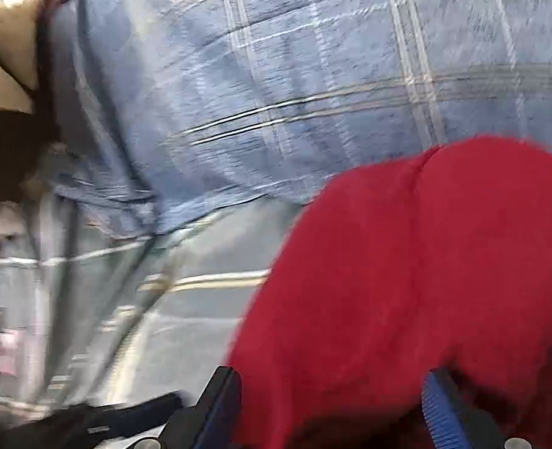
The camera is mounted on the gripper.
farther from viewpoint the surface at [338, 273] vs the surface at [247, 138]: The surface at [247, 138]
depth at the surface at [291, 363]: 0.185 meters
range the surface at [291, 363] to the surface at [244, 185]: 0.268 meters
the surface at [49, 263] depth (from camera): 0.469 meters
